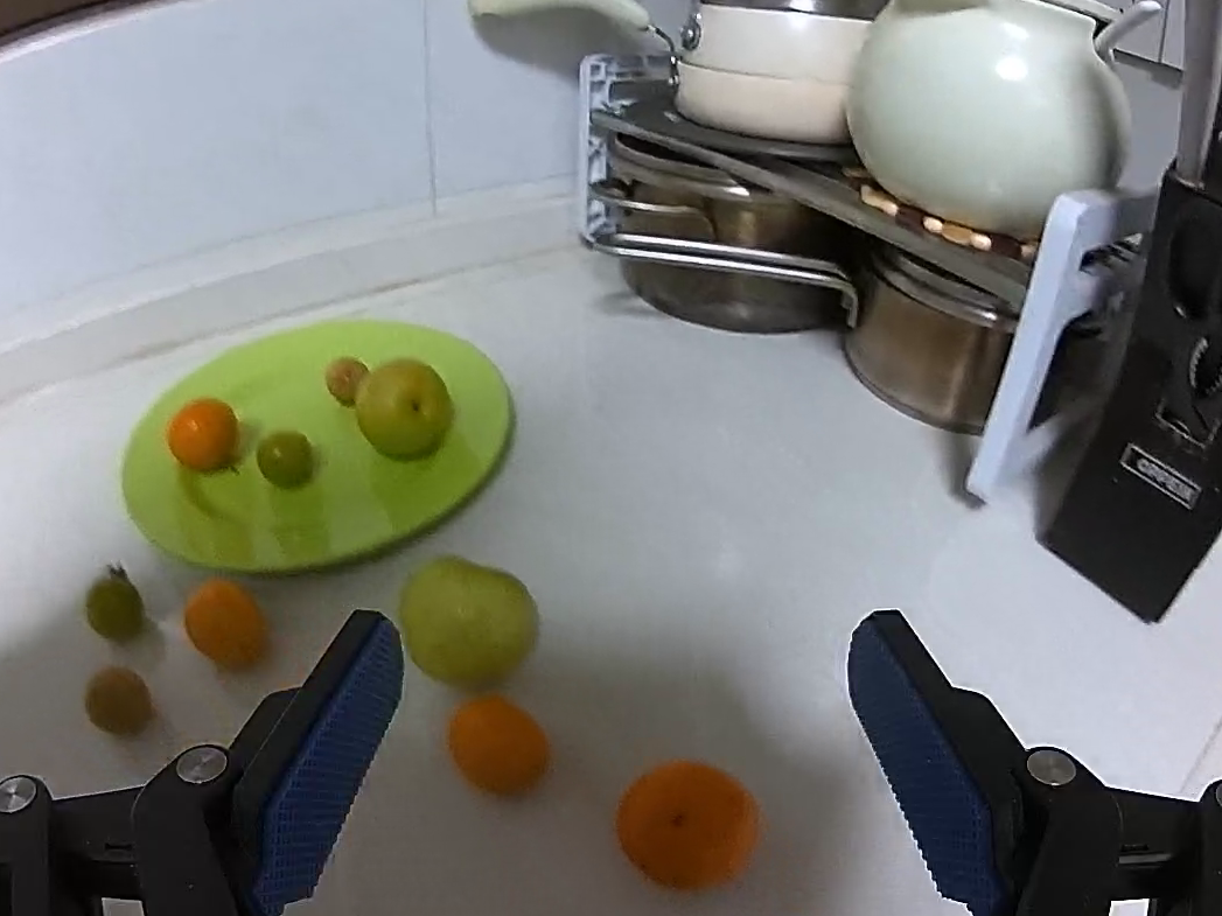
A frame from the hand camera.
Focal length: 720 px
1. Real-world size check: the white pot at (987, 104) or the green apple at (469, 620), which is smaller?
green apple
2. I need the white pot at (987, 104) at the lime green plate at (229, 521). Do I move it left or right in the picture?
left
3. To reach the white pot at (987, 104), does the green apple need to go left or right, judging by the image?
right
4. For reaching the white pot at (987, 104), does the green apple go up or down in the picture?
up
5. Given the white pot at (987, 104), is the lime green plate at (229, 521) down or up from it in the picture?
down
